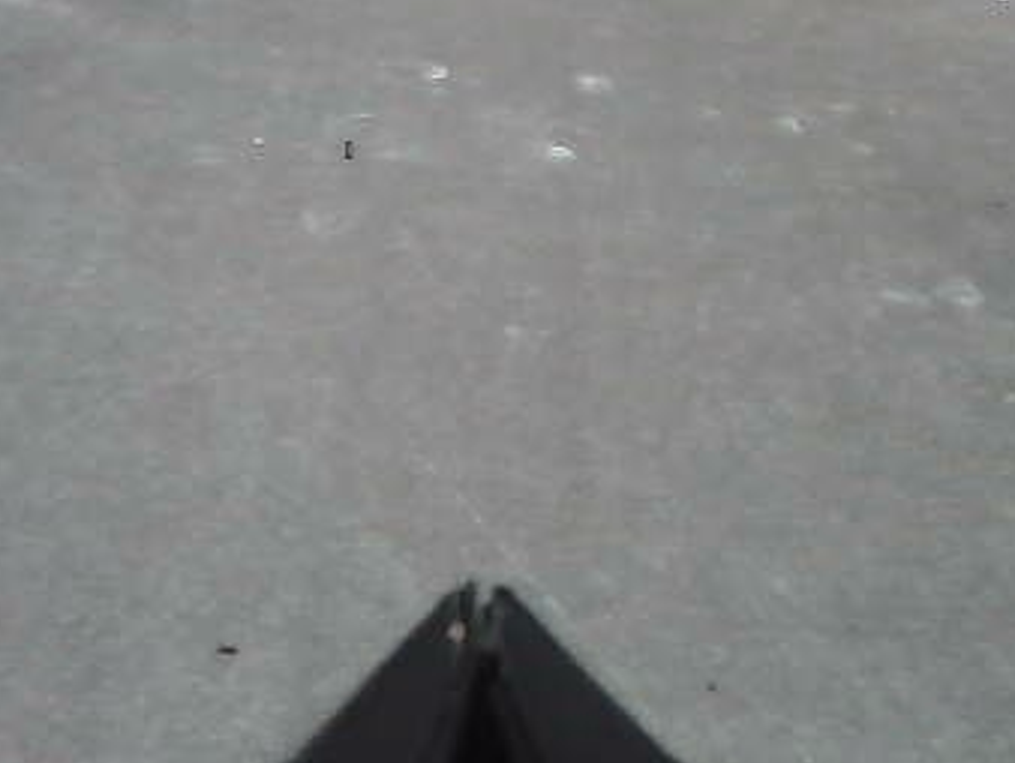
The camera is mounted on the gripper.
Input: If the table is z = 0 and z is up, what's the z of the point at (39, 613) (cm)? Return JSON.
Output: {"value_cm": 0.0}
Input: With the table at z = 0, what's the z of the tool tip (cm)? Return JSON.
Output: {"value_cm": 11.3}
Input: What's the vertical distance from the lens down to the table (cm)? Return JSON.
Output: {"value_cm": 20.9}
